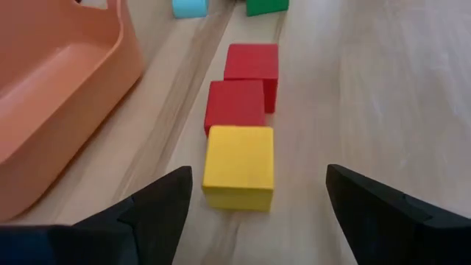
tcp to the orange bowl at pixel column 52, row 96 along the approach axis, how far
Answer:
Around 72 millimetres.
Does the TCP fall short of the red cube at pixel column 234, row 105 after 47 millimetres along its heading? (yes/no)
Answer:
No.
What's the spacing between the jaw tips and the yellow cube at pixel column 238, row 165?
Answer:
Around 15 millimetres.
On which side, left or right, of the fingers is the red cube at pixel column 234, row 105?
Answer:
Left.
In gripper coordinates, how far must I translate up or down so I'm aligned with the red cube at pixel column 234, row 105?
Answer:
26 millimetres up.
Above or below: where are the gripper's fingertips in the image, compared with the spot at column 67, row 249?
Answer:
Above.
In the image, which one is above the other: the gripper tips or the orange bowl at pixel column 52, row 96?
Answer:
The orange bowl at pixel column 52, row 96.
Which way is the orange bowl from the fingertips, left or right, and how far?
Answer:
143 millimetres left.
